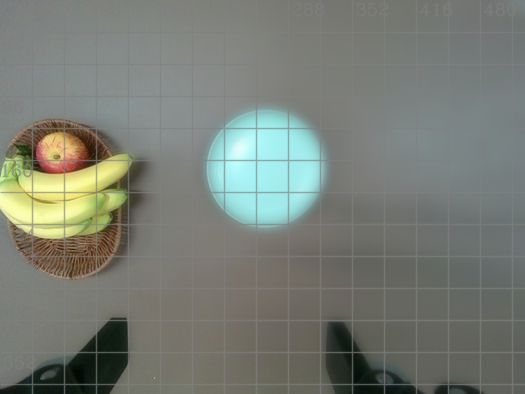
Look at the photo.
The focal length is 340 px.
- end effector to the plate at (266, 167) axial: 436 millimetres.
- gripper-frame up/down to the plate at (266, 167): 103 millimetres up.
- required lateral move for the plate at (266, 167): Right.
